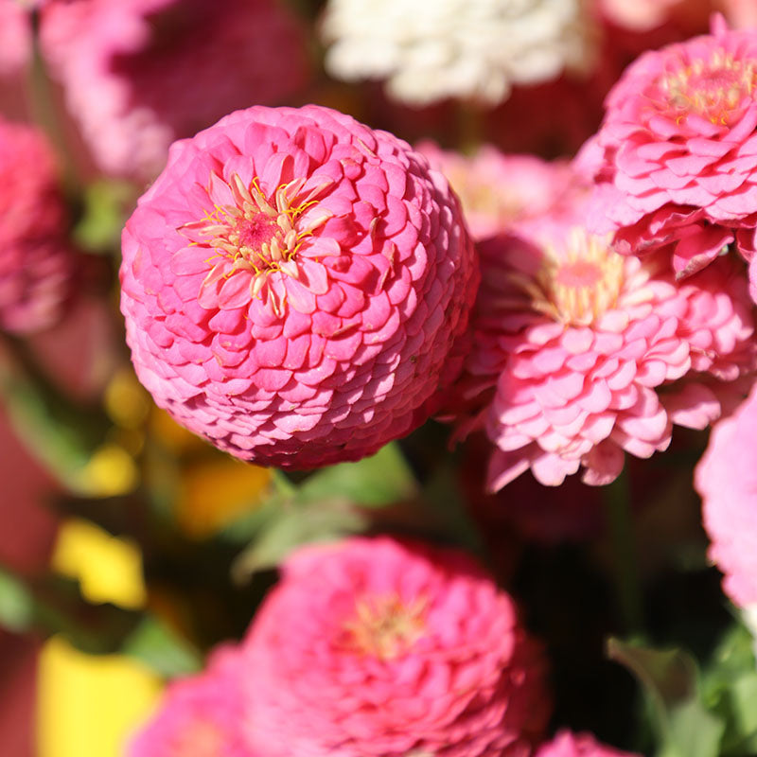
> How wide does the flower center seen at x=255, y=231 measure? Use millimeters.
approx. 23 mm
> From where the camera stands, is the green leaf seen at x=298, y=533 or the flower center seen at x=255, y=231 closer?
the flower center
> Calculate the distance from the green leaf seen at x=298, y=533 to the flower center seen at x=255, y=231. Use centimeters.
approx. 9.6 cm
